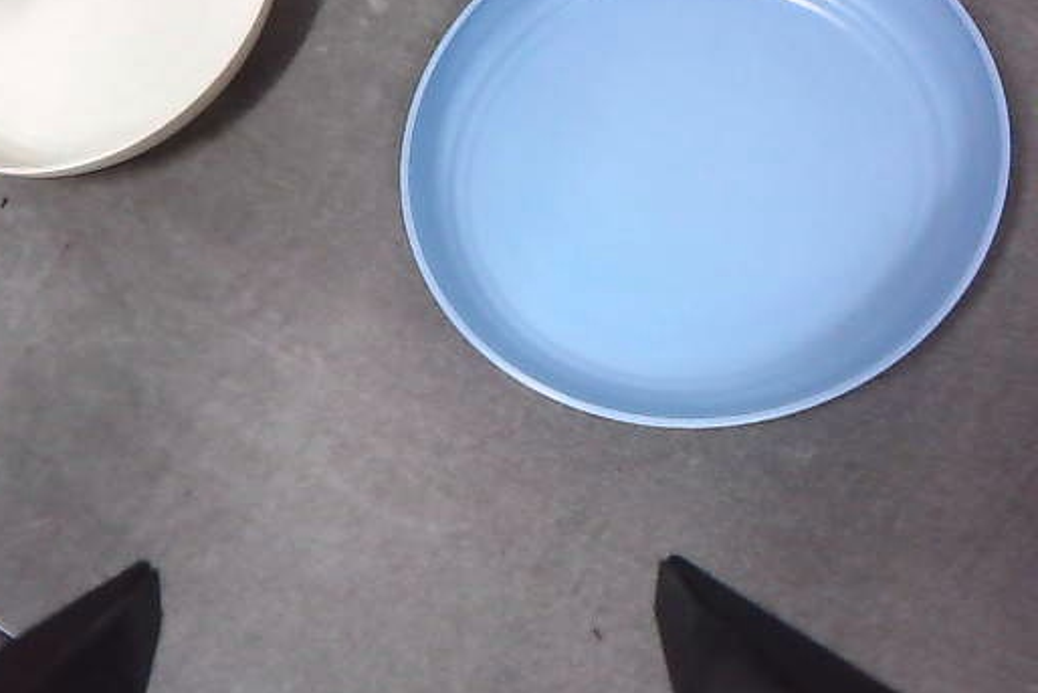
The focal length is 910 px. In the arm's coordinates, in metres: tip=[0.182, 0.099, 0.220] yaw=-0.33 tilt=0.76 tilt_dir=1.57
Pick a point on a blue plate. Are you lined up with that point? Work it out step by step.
Blue plate: at (709, 154)
Spot straight below the gripper: (581, 652)
Error right in the image ≈ 0.058 m
Error up in the image ≈ 0.175 m
Image right, in the arm's axes = (cos(yaw), sin(yaw)) = (cos(-0.33), sin(-0.33)) = (0.946, -0.324)
Image up, in the arm's axes = (-sin(yaw), cos(yaw)) = (0.324, 0.946)
Move = error right × image right + error up × image up = 0.058 × (0.946, -0.324) + 0.175 × (0.324, 0.946) = (0.112, 0.147) m
Goal = tip + move = (0.182, 0.099) + (0.112, 0.147) = (0.294, 0.246) m
Length of the move = √(0.112² + 0.147²) = 0.185 m
Lined up (within 0.02 m)? 0.185 ≥ 0.02, so no
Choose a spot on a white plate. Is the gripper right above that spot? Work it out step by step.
White plate: at (79, 21)
Spot straight below the gripper: (581, 652)
Error right in the image ≈ -0.215 m
Error up in the image ≈ 0.283 m
Image right, in the arm's axes = (cos(yaw), sin(yaw)) = (cos(-0.33), sin(-0.33)) = (0.946, -0.324)
Image up, in the arm's axes = (-sin(yaw), cos(yaw)) = (0.324, 0.946)
Move = error right × image right + error up × image up = -0.215 × (0.946, -0.324) + 0.283 × (0.324, 0.946) = (-0.112, 0.337) m
Goal = tip + move = (0.182, 0.099) + (-0.112, 0.337) = (0.070, 0.436) m
Length of the move = √((-0.112)² + 0.337²) = 0.355 m
Lined up (within 0.02 m)? 0.355 ≥ 0.02, so no
